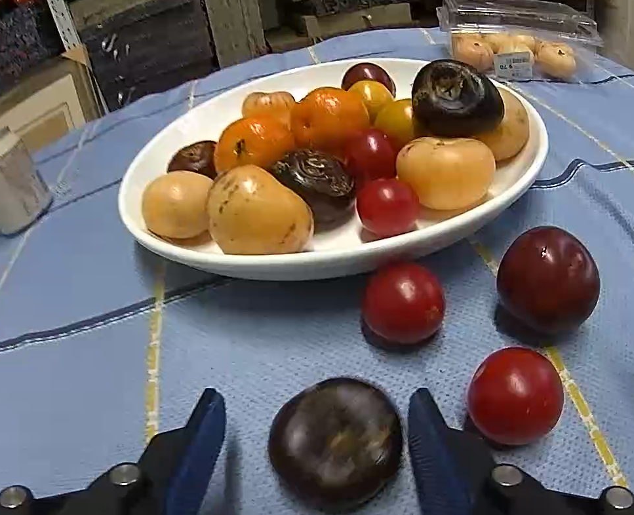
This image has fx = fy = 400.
distance camera the dark flat fruit located at 335,443 about 106 mm
Tell me how far into the scene the white bowl located at 525,182 sits, measured from the camera. about 152 mm
What's the distance to the red tomato located at 515,395 from the camera position? about 102 mm
Find the distance between the dark flat fruit located at 335,443 and the dark red plum located at 546,280. about 88 mm
